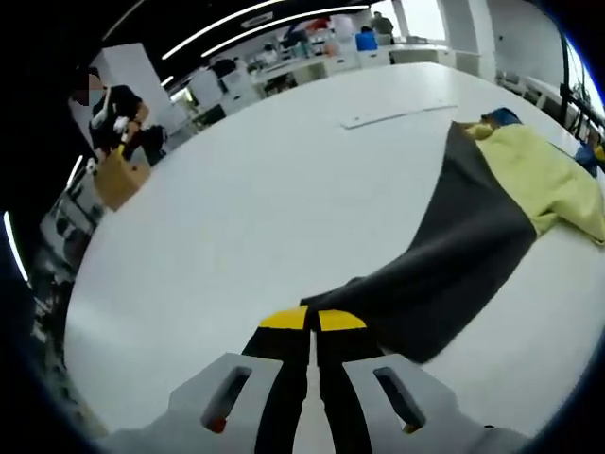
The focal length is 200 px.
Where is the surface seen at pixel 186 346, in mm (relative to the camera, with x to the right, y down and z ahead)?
(-137, 136, 159)

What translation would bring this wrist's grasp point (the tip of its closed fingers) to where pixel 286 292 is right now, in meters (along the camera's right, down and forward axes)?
(-0.019, 0.012, 0.050)

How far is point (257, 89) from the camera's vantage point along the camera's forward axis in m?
1.827

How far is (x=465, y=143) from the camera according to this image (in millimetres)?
216

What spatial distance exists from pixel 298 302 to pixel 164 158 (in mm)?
1151

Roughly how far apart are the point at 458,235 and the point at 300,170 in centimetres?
22.7

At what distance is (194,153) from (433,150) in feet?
2.360

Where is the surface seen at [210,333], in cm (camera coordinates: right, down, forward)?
(-10.3, 11.3, 16.6)

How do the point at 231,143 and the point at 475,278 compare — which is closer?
the point at 475,278

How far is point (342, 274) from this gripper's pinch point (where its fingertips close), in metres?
0.055

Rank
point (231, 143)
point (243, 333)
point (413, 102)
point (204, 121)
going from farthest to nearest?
point (204, 121) → point (231, 143) → point (413, 102) → point (243, 333)

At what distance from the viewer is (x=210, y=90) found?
161.8 cm

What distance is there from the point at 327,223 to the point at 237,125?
608mm

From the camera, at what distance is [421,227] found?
170mm

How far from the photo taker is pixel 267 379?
50 millimetres

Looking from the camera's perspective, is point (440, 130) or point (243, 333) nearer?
point (243, 333)

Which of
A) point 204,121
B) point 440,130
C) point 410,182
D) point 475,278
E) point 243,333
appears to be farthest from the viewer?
point 204,121

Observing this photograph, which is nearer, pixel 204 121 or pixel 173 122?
pixel 173 122

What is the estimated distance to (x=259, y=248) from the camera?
21.9cm

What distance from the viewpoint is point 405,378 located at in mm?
46

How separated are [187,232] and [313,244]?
227mm

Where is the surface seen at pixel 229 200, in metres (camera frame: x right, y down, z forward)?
(-0.131, -0.037, 0.303)

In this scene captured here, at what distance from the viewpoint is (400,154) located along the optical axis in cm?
24.9

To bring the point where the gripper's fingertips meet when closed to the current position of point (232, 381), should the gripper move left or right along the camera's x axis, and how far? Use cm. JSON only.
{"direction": "left", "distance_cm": 2.4}

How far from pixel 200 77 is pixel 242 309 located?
2.395 meters

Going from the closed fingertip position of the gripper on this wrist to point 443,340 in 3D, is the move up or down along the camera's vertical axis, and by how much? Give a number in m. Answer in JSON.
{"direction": "down", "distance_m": 0.034}

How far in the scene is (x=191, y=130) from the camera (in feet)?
7.046
